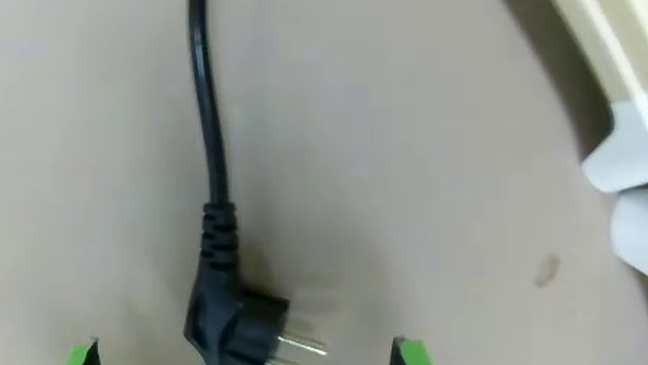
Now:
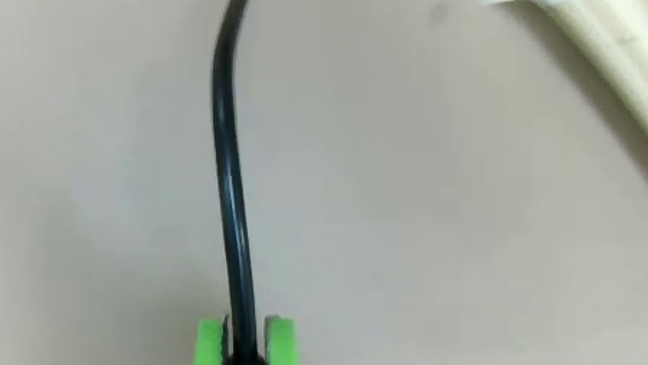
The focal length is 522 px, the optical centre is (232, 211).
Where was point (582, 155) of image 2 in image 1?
out of view
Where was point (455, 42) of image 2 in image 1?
[551, 313]
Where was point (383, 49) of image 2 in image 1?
[458, 316]
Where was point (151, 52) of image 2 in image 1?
[147, 263]
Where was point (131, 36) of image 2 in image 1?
[125, 232]
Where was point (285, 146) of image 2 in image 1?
out of view
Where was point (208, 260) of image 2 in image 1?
out of view
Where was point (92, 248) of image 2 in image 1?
out of view
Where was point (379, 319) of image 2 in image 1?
out of view
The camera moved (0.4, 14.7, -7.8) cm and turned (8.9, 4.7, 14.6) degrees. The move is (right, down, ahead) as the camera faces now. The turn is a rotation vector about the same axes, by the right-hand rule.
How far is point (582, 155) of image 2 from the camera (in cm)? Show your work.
In image 1: out of view, so can't triangulate
Estimated depth: about 29.3 cm
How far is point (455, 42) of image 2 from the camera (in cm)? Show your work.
In image 1: (551, 313)
Lens distortion: too large to triangulate
Estimated depth: about 29.0 cm
